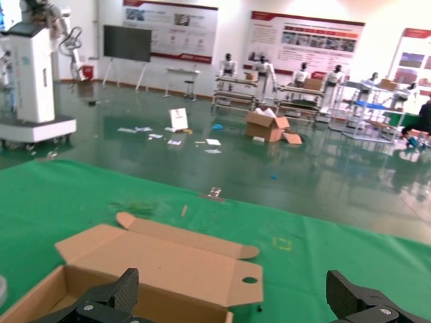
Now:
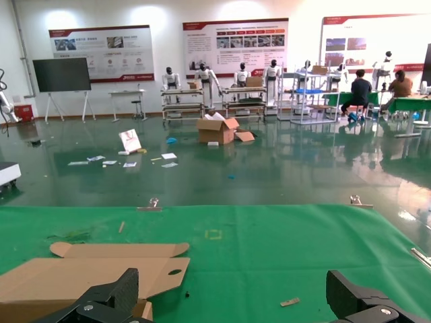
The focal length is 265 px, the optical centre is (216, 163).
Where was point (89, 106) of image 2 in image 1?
[145, 78]
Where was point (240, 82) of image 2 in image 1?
[297, 82]
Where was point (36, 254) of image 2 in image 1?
[101, 219]
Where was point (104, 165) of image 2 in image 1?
[150, 137]
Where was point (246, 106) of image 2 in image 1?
[298, 108]
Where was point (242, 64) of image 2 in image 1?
[304, 63]
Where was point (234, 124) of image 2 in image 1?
[284, 124]
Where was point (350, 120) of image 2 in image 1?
[408, 145]
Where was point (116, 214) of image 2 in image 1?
[178, 196]
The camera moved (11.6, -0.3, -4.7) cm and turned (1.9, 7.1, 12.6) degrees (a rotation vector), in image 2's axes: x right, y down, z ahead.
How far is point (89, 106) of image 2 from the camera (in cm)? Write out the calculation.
In image 1: (145, 78)
Lens distortion: small
With the camera's turn undone = (145, 78) rotated by (-1.9, -7.1, -12.6) degrees = (93, 106)
Parallax in x = 93 - 89 = 4 px, too small to triangulate
Estimated depth ≈ 743.7 cm
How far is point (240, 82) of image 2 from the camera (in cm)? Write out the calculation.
In image 1: (297, 82)
Lens distortion: small
With the camera's turn undone = (297, 82) rotated by (-1.9, -7.1, -12.6) degrees = (244, 82)
Parallax in x = 244 - 240 = 4 px, too small to triangulate
Estimated depth ≈ 713.4 cm
